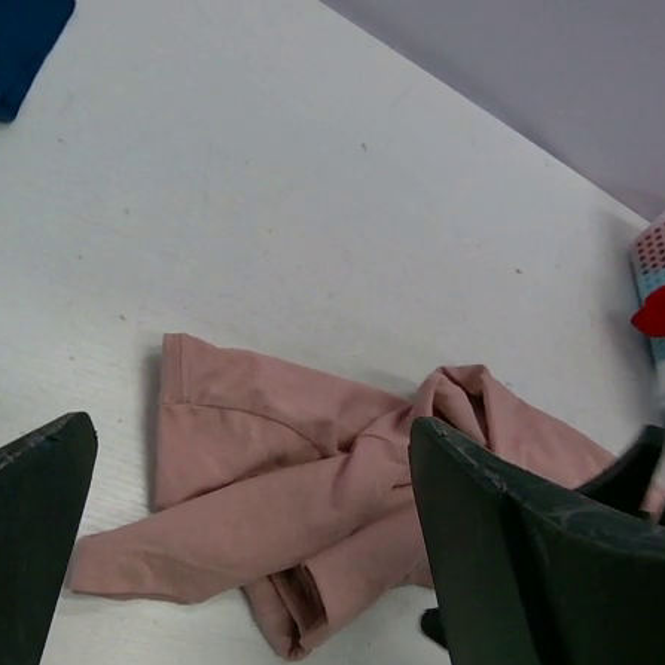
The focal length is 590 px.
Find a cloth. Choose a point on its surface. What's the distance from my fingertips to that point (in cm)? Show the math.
Where the fingertips would meet: at (248, 428), depth ≈ 14.9 cm
Cloth: at (283, 497), depth ≈ 34.6 cm
Ahead = object depth - fingertip depth = 34.6 - 14.9 = 19.7 cm
Right of the fingertips ≈ 1.3 cm
Down from the fingertips ≈ 6.3 cm
Distance = sqrt(ahead^2 + right^2 + down^2) = sqrt(19.7^2 + 1.3^2 + 6.3^2) = 20.7 cm
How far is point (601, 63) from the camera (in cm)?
62.6
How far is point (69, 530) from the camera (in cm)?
13.5
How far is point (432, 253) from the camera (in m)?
0.545
